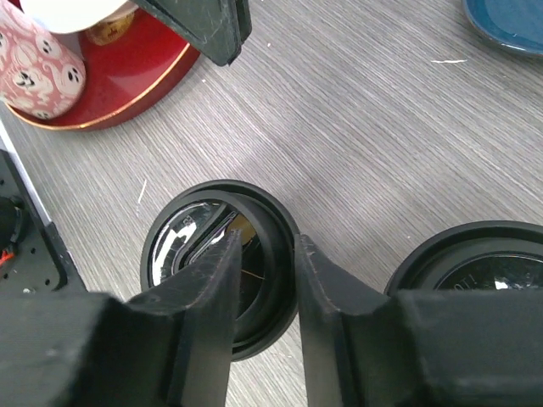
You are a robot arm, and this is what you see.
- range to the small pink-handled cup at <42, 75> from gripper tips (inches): 12.5
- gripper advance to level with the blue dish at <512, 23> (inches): 7.1
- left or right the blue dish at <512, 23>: right
